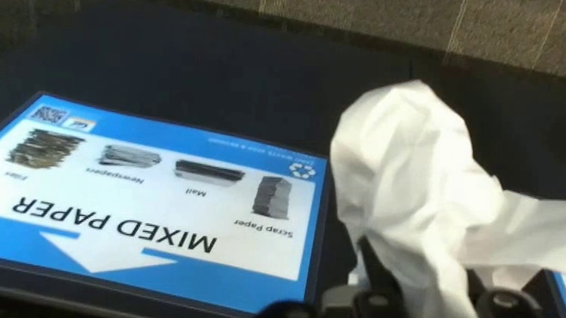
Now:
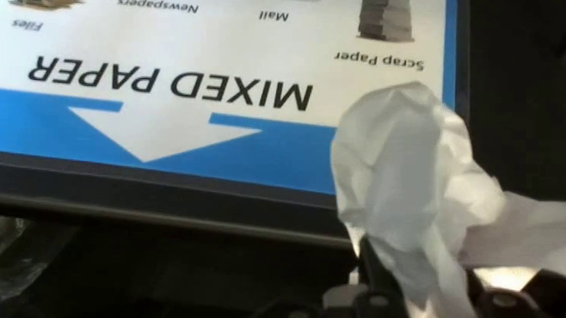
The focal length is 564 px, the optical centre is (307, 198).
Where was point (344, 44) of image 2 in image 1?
[242, 215]
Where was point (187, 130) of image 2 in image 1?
[125, 256]
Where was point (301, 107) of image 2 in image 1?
[207, 250]
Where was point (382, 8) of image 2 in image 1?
[270, 196]
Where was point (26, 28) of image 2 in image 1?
[15, 177]
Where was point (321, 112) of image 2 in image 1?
[221, 255]
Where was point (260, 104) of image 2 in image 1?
[178, 245]
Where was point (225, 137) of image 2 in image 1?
[151, 263]
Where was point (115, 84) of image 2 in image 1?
[77, 221]
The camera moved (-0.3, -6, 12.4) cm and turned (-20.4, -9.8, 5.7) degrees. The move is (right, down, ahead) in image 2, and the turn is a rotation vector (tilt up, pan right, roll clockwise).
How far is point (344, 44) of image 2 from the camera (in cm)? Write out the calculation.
In image 1: (242, 215)
Lens distortion: small
With the camera's turn undone = (242, 215) rotated by (20.4, 9.8, -5.7) degrees = (330, 10)
Shift in y = 10 - 44 = -34 px
Pixels from centre = 10 - 198 = -188 px
Depth = (focal length * move down - pixels from centre * move ahead) / shift = (564 * (-6) - (-188) * 12.4) / (-34) = (-3384 - (-2331.2)) / (-34) = -1052.8 / (-34) = 31.0 cm
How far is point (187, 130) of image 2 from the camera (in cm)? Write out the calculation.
In image 1: (125, 256)
Lens distortion: small
With the camera's turn undone = (125, 256) rotated by (20.4, 9.8, -5.7) degrees = (221, 66)
Shift in y = 66 - 130 = -64 px
Pixels from centre = 66 - 198 = -132 px
Depth = (focal length * move down - pixels from centre * move ahead) / shift = (564 * (-6) - (-132) * 12.4) / (-64) = (-3384 - (-1636.8)) / (-64) = -1747.2 / (-64) = 27.3 cm
